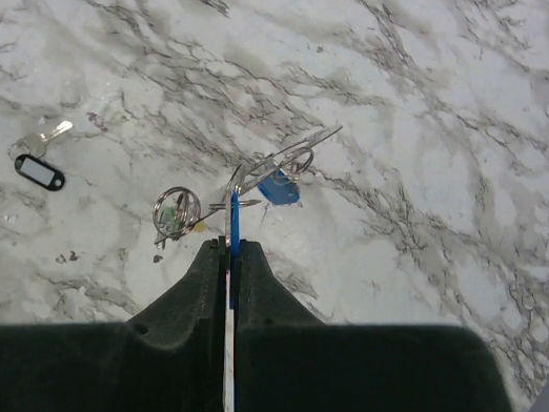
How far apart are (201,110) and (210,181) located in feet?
0.24

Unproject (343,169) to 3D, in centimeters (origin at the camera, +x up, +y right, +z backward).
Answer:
(3.9, 7.4, -44.7)

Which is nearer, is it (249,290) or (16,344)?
(16,344)

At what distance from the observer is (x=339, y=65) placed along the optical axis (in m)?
0.45

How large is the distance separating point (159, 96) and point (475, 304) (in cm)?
42.0

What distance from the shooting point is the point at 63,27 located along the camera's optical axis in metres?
0.38

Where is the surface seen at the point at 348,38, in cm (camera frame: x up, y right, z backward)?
(18.3, 8.1, -44.8)

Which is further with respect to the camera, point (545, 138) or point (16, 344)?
point (545, 138)

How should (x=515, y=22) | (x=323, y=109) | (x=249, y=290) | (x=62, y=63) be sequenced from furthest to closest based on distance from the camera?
(x=515, y=22)
(x=323, y=109)
(x=62, y=63)
(x=249, y=290)

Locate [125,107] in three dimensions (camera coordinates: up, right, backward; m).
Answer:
(0.097, -0.146, -0.395)

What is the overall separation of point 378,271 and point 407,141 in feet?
0.49

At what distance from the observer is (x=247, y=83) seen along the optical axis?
42.3 centimetres

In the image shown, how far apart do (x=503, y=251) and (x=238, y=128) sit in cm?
34.1

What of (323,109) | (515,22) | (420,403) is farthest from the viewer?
(515,22)

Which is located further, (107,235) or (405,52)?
(405,52)

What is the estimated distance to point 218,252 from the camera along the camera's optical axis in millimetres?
125

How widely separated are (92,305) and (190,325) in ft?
1.19

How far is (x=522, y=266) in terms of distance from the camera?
0.50 metres

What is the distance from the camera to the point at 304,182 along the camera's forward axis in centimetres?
43.8

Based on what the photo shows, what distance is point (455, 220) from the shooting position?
18.88 inches

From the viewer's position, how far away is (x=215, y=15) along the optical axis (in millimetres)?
414

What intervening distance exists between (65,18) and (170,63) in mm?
108

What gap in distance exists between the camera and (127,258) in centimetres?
39.7
